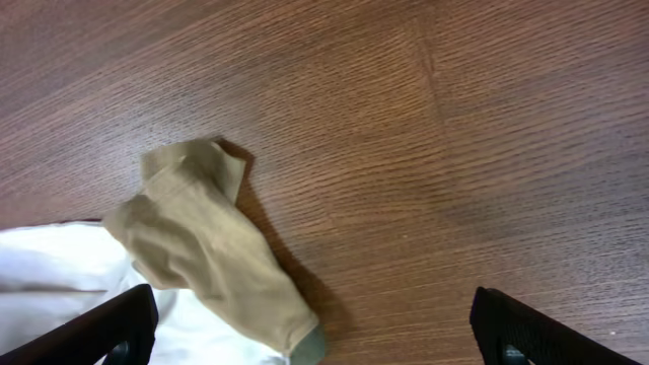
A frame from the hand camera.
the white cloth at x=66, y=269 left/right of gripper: left
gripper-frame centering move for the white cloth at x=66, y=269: 19.5 centimeters left, 9.2 centimeters down
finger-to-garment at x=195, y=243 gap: 13.6 centimeters
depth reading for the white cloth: 24.7 centimeters
